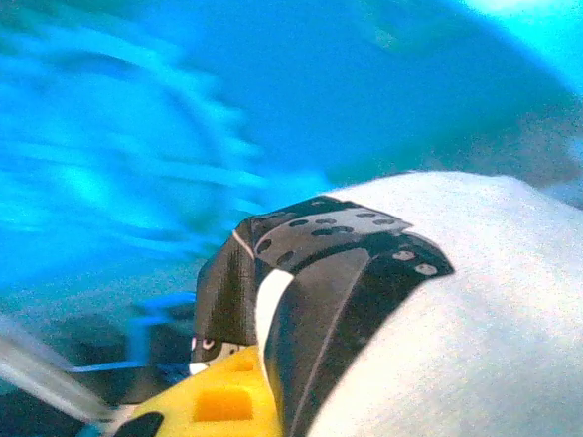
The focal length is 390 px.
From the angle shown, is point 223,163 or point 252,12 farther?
point 223,163

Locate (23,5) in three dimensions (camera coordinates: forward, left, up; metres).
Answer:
(0.314, 0.218, 0.173)

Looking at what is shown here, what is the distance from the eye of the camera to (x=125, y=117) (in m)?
0.366

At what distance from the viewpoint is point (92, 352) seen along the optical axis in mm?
726

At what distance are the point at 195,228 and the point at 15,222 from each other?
0.266m

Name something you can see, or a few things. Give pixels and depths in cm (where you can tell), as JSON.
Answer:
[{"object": "white t-shirt", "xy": [487, 319]}, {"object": "blue backdrop", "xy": [119, 130], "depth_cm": 37.7}]

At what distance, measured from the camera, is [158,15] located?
297 mm

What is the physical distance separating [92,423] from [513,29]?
107.8cm

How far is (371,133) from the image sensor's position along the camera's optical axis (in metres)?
0.324

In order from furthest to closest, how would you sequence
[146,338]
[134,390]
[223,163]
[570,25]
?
[134,390], [146,338], [223,163], [570,25]

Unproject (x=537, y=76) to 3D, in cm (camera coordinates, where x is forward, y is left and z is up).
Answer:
(27.0, -17.1, 9.8)

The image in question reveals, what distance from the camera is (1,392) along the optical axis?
30.60 inches

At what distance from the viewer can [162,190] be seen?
0.419 m

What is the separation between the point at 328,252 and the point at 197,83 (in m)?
0.294

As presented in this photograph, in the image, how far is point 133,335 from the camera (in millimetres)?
647

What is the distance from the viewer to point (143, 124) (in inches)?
14.46

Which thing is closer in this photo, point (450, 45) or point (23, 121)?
point (450, 45)

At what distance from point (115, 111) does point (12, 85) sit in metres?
0.106
